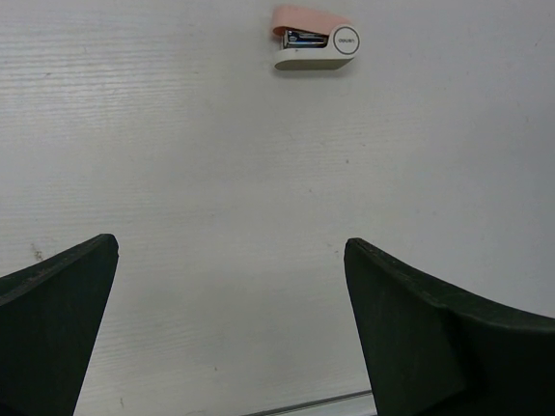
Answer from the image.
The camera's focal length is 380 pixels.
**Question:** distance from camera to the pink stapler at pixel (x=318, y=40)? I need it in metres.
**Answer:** 0.276 m

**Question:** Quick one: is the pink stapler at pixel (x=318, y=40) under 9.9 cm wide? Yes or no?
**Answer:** yes

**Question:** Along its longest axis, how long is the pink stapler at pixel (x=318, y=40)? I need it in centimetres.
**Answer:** 5.8 cm

